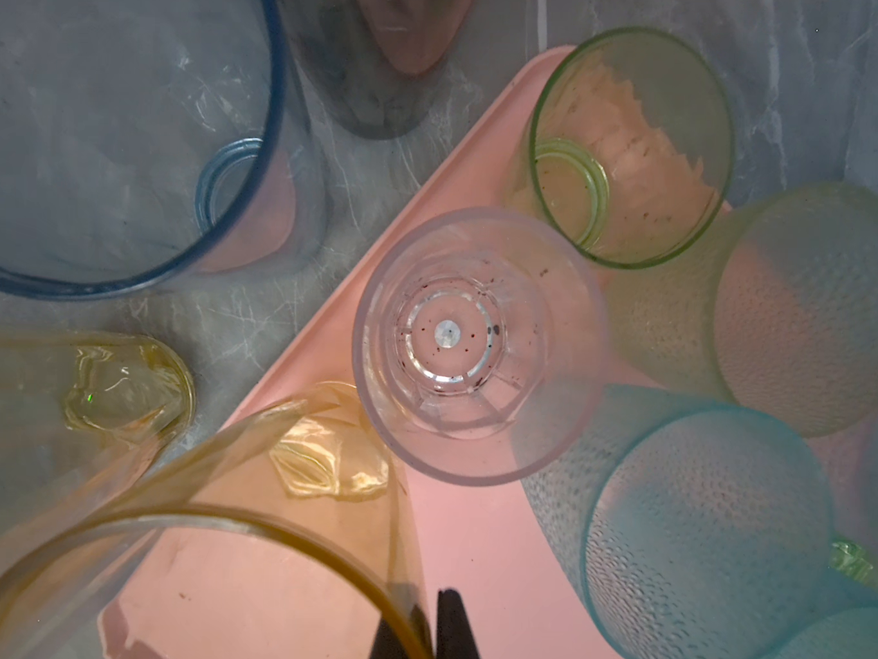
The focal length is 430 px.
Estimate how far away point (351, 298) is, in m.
0.221
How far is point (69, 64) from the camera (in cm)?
19.9
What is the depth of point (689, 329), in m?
0.145
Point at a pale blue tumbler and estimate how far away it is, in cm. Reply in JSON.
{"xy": [682, 508], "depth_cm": 12.6}
